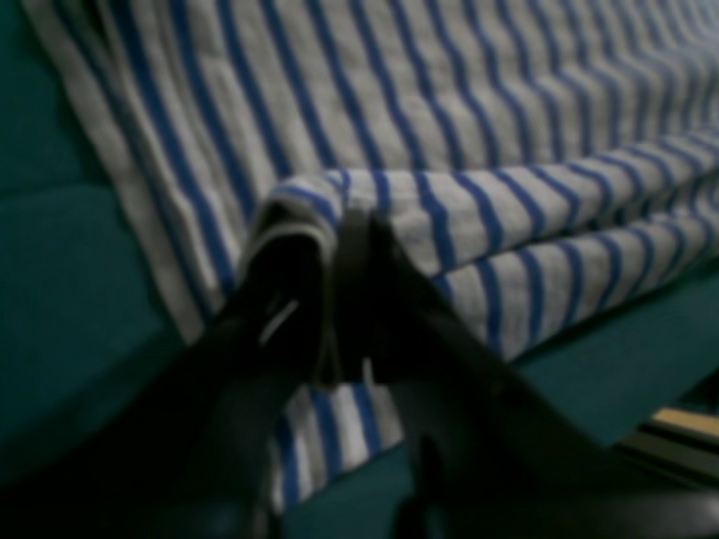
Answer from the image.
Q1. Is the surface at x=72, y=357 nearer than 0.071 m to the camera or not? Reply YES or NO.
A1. NO

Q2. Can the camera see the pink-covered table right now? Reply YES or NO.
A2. NO

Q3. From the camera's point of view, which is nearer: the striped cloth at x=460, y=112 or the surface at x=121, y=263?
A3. the surface at x=121, y=263

